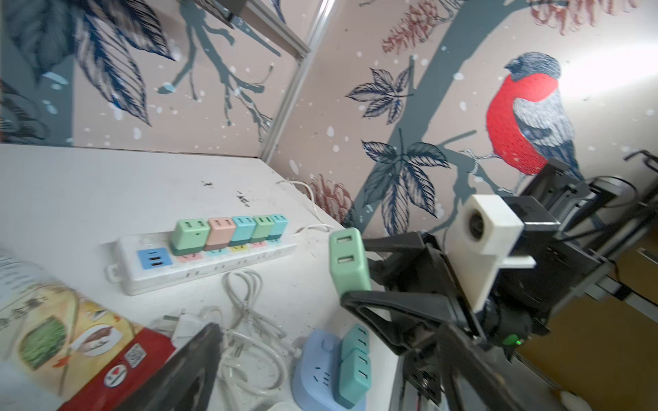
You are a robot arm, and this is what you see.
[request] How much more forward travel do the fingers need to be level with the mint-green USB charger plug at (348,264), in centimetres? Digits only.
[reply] 6.7
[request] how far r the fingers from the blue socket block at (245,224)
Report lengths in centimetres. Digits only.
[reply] 33.9
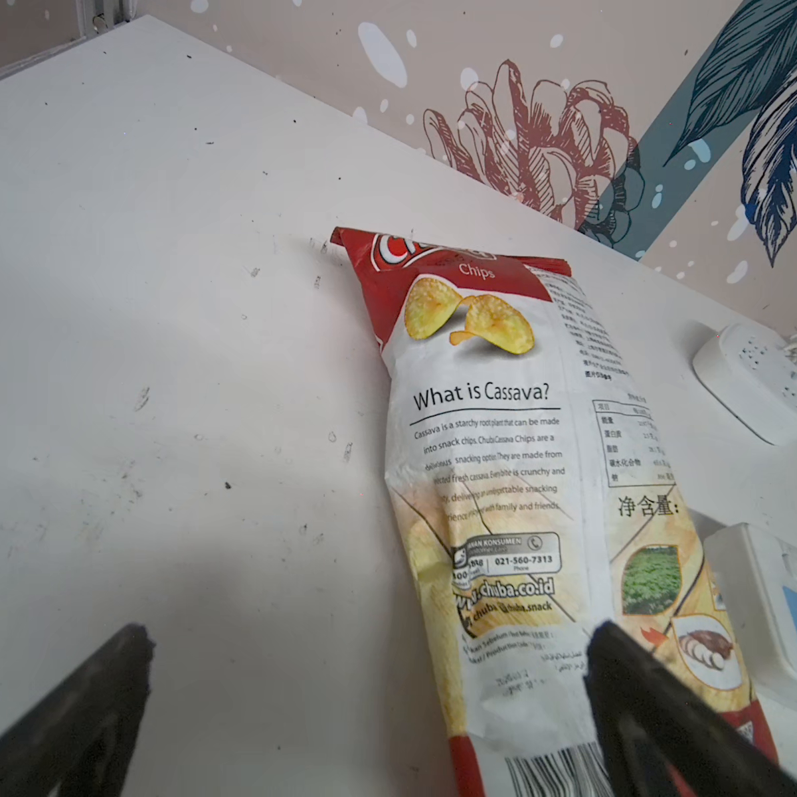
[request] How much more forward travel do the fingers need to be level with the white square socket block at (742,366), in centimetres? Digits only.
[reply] 27.9
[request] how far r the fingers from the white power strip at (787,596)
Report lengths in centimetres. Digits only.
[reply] 27.5
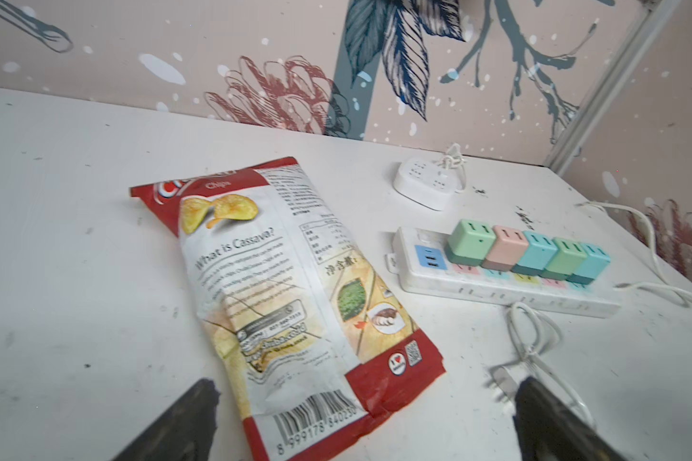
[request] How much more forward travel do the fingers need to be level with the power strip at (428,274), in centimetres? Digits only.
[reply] 22.1
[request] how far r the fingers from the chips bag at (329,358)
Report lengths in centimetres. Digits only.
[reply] 17.5
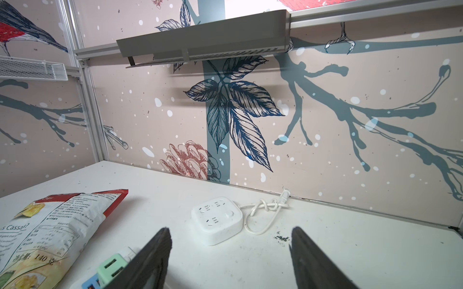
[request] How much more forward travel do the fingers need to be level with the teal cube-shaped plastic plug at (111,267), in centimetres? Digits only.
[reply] 5.3
